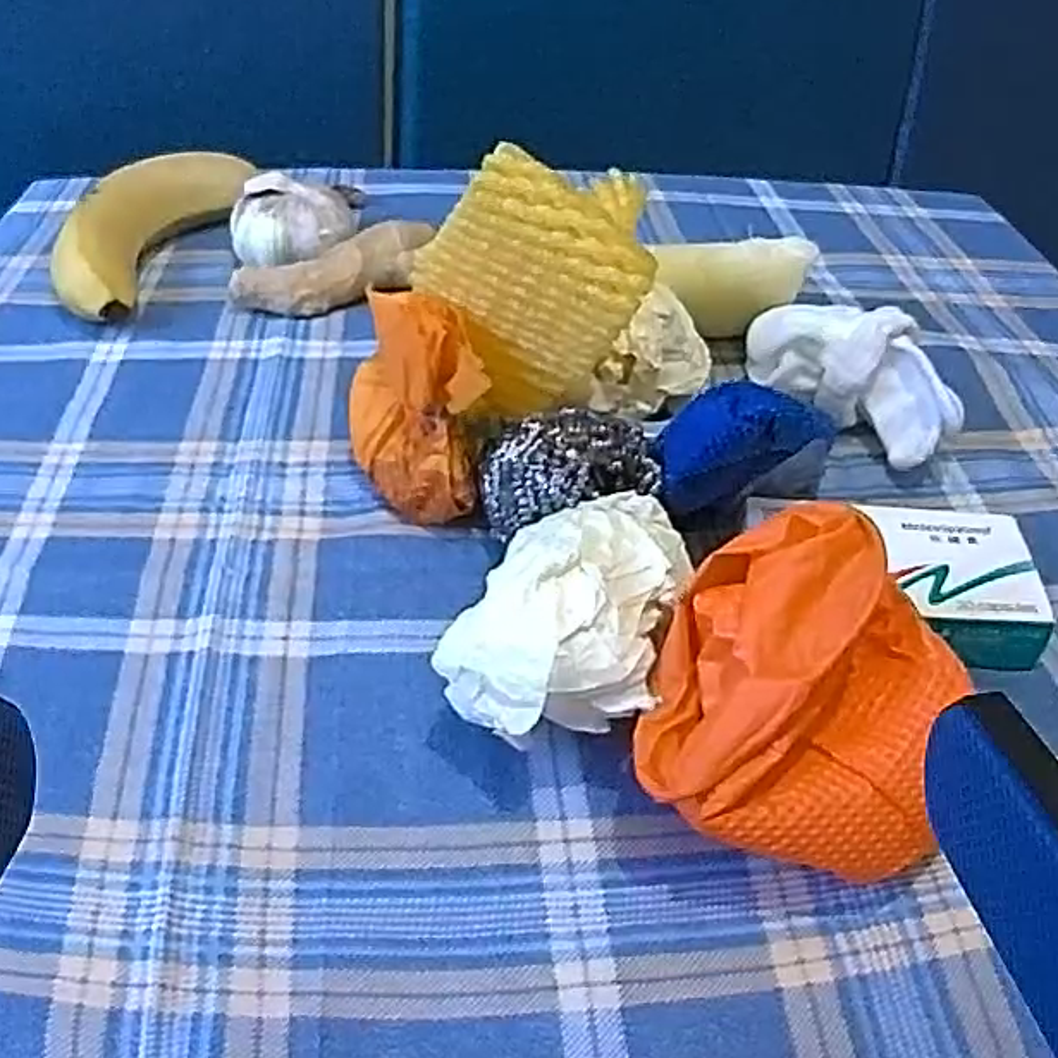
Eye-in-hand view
What is the depth value of the blue plaid table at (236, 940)? It's about 0.203 metres away.
How far from the camera would you say the steel scourer is? The steel scourer sits about 0.279 metres away.
Between the banana and the crumpled orange bag, which is nearer the lens? the crumpled orange bag
How far is the crumpled orange bag at (788, 716) located from the banana at (124, 233)? Around 0.354 metres.
the green-white medicine box or the white tissue wad nearer to camera The white tissue wad is closer to the camera.
So how far away from us is the blue cloth in this picture? The depth is 0.270 metres.
